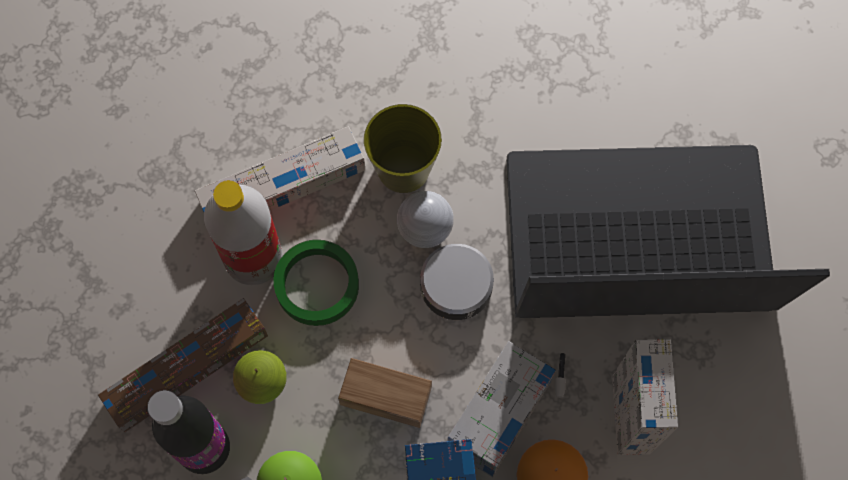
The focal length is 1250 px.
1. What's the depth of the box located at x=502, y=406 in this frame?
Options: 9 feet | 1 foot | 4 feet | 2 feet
4 feet
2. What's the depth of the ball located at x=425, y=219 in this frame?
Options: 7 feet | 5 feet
5 feet
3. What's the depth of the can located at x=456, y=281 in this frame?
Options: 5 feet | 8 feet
5 feet
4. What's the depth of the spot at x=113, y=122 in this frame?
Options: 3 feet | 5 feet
5 feet
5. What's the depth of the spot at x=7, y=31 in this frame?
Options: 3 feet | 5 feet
5 feet
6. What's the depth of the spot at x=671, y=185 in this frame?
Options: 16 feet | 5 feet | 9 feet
5 feet
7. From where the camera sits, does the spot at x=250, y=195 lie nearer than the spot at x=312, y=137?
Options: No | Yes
Yes
